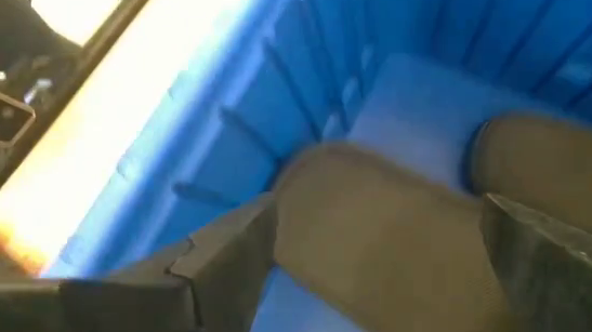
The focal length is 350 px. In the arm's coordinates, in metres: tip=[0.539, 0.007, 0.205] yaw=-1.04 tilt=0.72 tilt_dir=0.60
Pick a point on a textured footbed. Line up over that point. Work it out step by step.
Textured footbed: pixel (381, 246)
Spot straight below the gripper: (369, 257)
Offset right in the picture ≈ 0.009 m
Offset up in the picture ≈ 0.007 m
Picture right, in the arm's axes = (cos(yaw), sin(yaw)) = (cos(-1.04), sin(-1.04)) = (0.506, -0.862)
Picture up, in the arm's axes = (-sin(yaw), cos(yaw)) = (0.862, 0.506)
Move = offset right * picture right + offset up * picture up = 0.009 * (0.506, -0.862) + 0.007 * (0.862, 0.506) = (0.011, -0.004) m
Target = tip + move = (0.539, 0.007) + (0.011, -0.004) = (0.550, 0.003) m
Length of the move = sqrt(0.011^2 + (-0.004)^2) = 0.012 m
Lined up already (within 0.02 m)? 0.012 < 0.02, so yes
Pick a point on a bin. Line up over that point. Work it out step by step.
Bin: pixel (377, 57)
Spot straight below the gripper: (369, 257)
Offset right in the picture ≈ 0.012 m
Offset up in the picture ≈ 0.174 m
Picture right, in the arm's axes = (cos(yaw), sin(yaw)) = (cos(-1.04), sin(-1.04)) = (0.506, -0.862)
Picture up, in the arm's axes = (-sin(yaw), cos(yaw)) = (0.862, 0.506)
Move = offset right * picture right + offset up * picture up = 0.012 * (0.506, -0.862) + 0.174 * (0.862, 0.506) = (0.156, 0.078) m
Target = tip + move = (0.539, 0.007) + (0.156, 0.078) = (0.695, 0.085) m
Length of the move = sqrt(0.156^2 + 0.078^2) = 0.174 m
Lined up already (within 0.02 m)? 0.174 >= 0.02, so no
